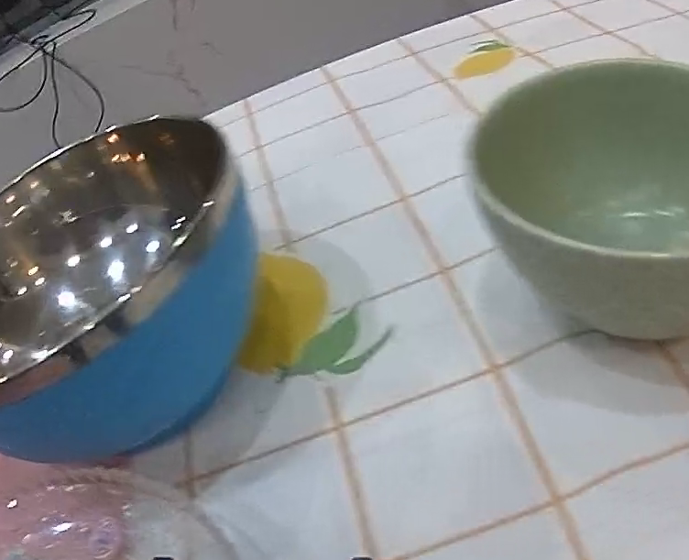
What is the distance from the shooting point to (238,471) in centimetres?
19.0

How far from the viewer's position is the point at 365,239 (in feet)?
0.82

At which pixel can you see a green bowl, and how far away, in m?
(639, 197), 0.202 m

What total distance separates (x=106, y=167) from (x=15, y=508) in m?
0.12

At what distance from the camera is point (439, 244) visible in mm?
237

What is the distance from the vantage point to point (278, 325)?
0.23m

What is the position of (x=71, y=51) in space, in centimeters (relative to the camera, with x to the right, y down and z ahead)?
(-48.5, -44.3, 116.3)

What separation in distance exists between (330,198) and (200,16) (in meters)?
1.06

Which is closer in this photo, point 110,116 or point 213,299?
point 213,299

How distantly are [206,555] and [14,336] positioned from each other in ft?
0.34

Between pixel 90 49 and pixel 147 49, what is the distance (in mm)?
105

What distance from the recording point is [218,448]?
0.20 m

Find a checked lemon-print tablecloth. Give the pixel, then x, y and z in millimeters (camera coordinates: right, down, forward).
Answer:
[639, 528], at (70, 54, 143)

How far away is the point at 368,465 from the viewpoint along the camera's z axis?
0.588 feet

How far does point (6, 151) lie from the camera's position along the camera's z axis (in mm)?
1219

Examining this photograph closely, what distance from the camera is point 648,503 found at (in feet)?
0.48

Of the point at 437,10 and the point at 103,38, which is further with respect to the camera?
the point at 437,10

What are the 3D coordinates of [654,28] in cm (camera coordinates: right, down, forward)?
(16.1, -13.6, 31.5)

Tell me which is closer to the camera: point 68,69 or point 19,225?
point 19,225
